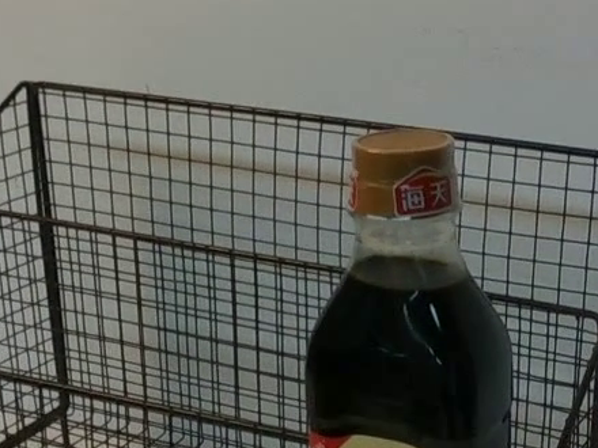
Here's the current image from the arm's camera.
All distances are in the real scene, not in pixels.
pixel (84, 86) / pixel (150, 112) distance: 3.8 centimeters
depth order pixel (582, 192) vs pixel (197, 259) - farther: pixel (197, 259)
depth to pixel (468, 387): 39.1 centimeters
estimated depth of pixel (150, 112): 73.1 centimeters
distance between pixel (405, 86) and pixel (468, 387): 28.8 centimeters
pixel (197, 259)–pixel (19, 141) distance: 12.7 centimeters
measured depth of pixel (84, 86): 72.7 centimeters
